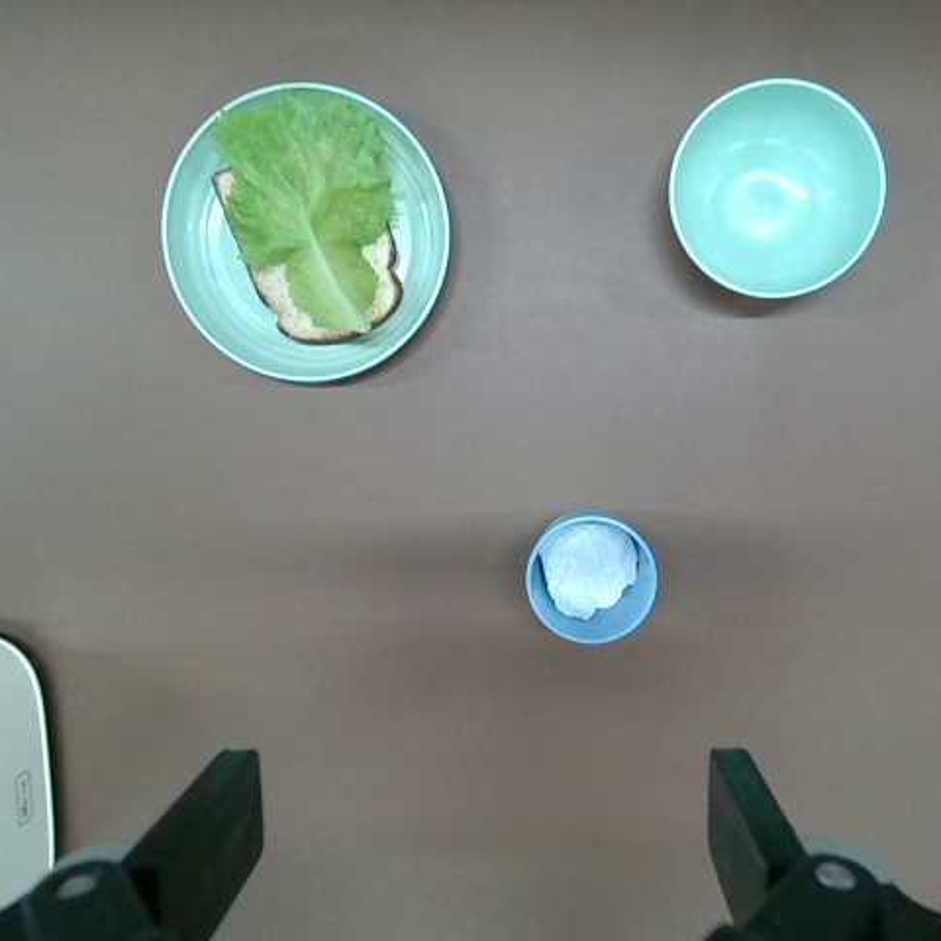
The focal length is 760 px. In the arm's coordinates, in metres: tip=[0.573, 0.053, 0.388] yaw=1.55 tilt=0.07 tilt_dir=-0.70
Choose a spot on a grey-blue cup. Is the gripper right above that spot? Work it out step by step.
Grey-blue cup: at (593, 579)
Spot straight below the gripper: (544, 488)
Gap right in the picture ≈ 0.033 m
Gap up in the picture ≈ -0.053 m
Picture right, in the arm's axes = (cos(yaw), sin(yaw)) = (cos(1.55), sin(1.55)) = (0.021, 1.000)
Picture up, in the arm's axes = (-sin(yaw), cos(yaw)) = (-1.000, 0.021)
Move = gap right × picture right + gap up × picture up = 0.033 × (0.021, 1.000) + (-0.053) × (-1.000, 0.021) = (0.054, 0.032) m
Goal = tip + move = (0.573, 0.053) + (0.054, 0.032) = (0.627, 0.085) m
Distance to move = √(0.054² + 0.032²) = 0.063 m
Lined up (within 0.02 m)? 0.063 ≥ 0.02, so no
